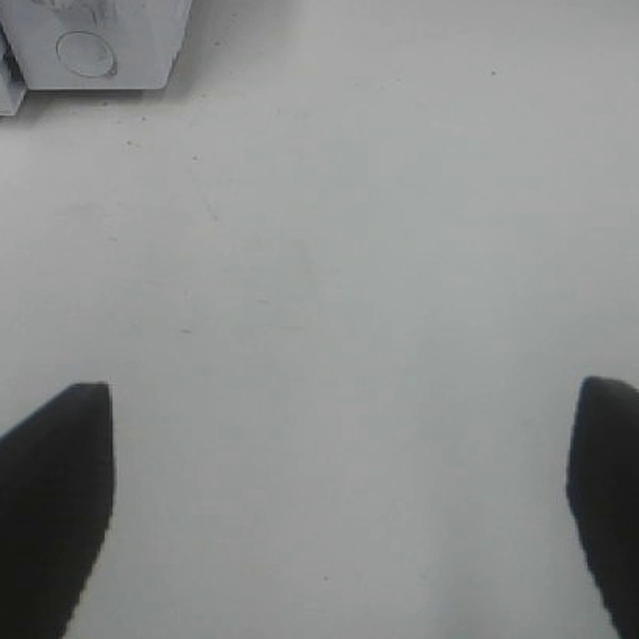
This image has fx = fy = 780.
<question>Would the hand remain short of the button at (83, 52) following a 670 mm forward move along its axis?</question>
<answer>nope</answer>
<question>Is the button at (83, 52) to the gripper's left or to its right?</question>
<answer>left</answer>
